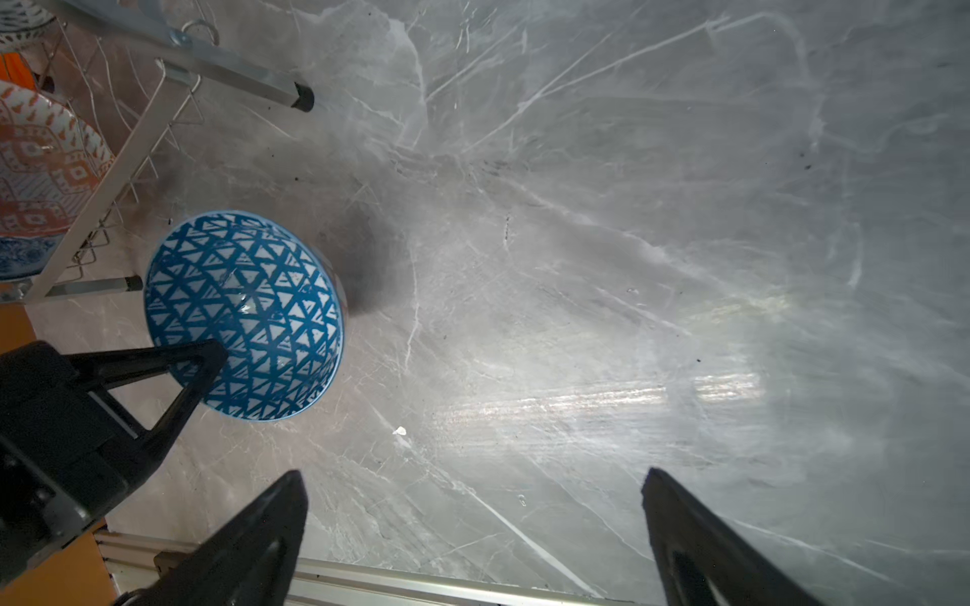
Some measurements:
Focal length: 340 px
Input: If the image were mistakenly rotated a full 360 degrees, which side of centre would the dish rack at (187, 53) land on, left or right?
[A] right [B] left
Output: [B] left
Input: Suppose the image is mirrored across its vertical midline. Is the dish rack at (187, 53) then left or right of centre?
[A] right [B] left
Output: [A] right
